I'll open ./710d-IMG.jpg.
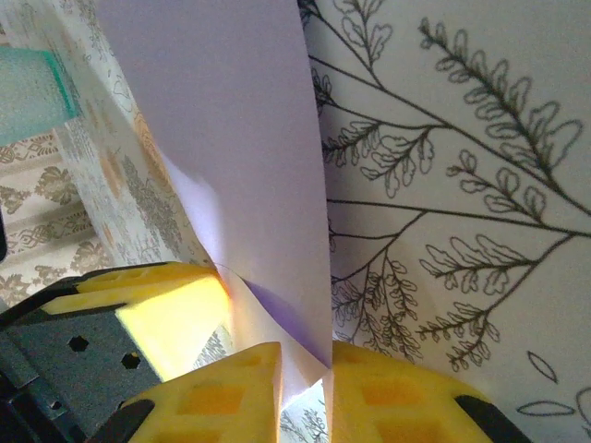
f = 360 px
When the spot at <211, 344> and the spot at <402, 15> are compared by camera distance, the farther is the spot at <211, 344>.
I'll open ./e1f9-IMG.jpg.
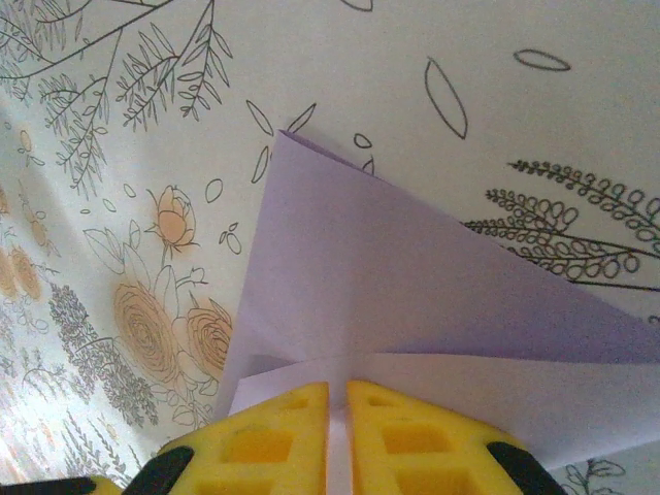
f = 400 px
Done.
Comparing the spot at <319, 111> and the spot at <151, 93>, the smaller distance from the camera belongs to the spot at <319, 111>.
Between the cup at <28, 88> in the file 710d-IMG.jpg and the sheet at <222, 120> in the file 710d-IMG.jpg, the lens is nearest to the sheet.
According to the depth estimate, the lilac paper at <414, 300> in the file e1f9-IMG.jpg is 7.5 cm from the camera.
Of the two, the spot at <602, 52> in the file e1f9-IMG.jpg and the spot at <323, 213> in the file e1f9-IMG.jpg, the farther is the spot at <323, 213> in the file e1f9-IMG.jpg.
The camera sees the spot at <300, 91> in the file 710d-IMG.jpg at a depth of 7.0 cm.
